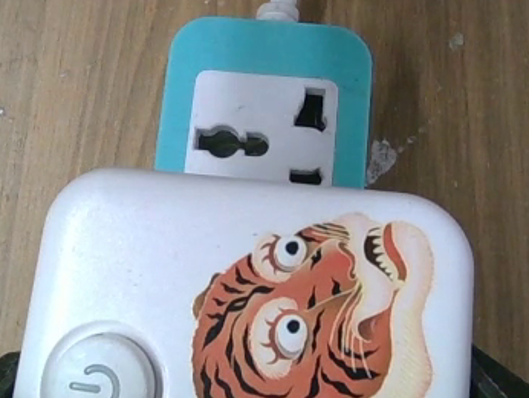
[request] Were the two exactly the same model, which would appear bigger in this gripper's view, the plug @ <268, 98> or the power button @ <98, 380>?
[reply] the power button
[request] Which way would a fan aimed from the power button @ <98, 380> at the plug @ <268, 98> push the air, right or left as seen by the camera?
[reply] right
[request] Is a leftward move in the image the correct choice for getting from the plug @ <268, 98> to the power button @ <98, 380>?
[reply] yes
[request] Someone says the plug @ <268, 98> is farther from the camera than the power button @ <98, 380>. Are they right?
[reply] yes
